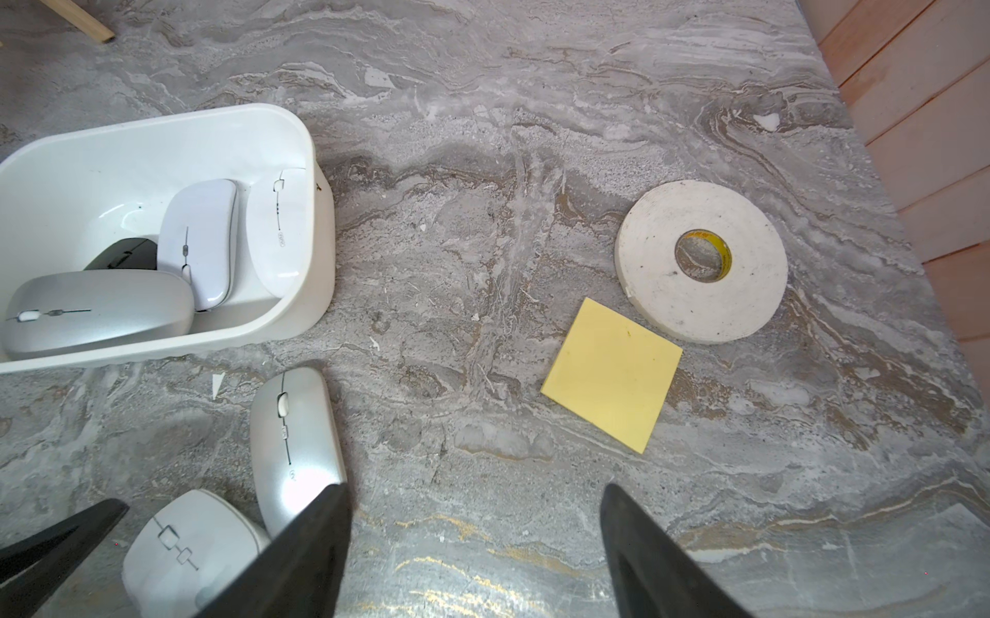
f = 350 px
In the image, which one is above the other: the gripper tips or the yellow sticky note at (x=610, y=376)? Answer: The yellow sticky note at (x=610, y=376) appears above the gripper tips in the image.
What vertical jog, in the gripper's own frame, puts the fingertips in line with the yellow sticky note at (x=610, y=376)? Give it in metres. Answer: Move the gripper 0.065 metres down.
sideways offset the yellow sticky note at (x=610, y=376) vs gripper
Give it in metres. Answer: Looks like 0.094 metres right.
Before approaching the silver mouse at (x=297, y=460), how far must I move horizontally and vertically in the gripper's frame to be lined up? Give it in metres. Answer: Aligning the claw with the silver mouse at (x=297, y=460) in gripper coordinates takes 0.118 metres left and 0.098 metres down.
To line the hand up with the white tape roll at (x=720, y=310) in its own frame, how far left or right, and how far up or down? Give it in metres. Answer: Move the gripper 0.178 metres right and 0.029 metres down.
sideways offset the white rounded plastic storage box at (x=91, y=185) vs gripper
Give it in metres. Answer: Looks like 0.324 metres left.
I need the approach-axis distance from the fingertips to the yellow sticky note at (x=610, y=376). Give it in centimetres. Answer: Still 13.7 centimetres.
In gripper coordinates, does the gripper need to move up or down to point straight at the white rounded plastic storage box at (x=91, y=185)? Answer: You'd move up.
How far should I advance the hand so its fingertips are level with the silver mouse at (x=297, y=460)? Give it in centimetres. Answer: I'd say 9.7 centimetres.
